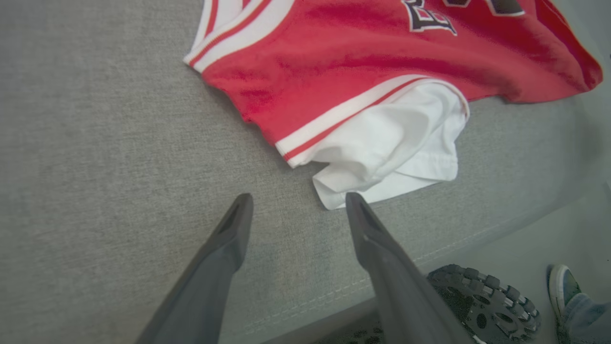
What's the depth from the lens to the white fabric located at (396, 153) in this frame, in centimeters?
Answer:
11.6 cm.
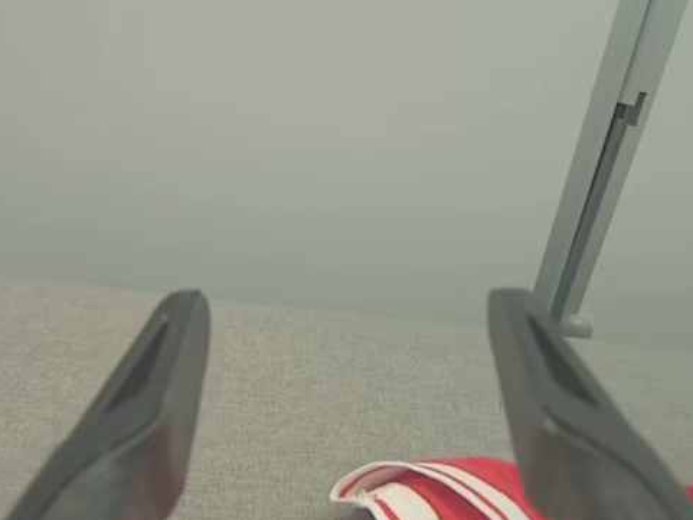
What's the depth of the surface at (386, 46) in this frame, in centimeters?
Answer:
66.2 cm.
